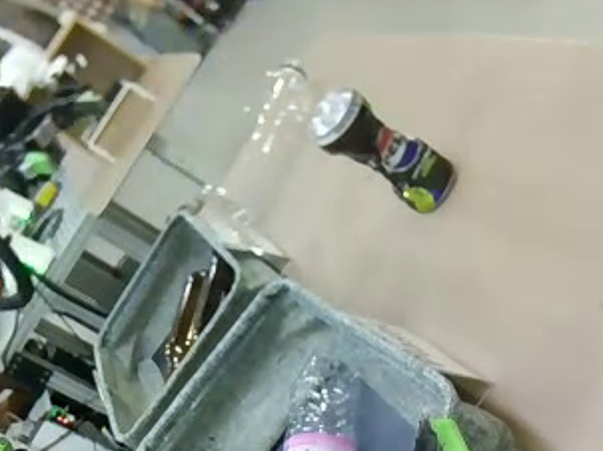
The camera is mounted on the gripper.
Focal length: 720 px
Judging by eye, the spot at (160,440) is 604 millimetres from the camera.
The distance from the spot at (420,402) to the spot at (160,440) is 242 millimetres.
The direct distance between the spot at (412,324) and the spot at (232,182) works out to 516 millimetres.
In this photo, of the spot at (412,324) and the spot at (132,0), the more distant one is the spot at (132,0).
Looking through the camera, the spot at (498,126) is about 639 millimetres away.
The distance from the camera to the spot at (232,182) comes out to 1049 millimetres.
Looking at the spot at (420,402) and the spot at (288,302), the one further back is the spot at (288,302).
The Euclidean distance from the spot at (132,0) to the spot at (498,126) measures 4464 millimetres.
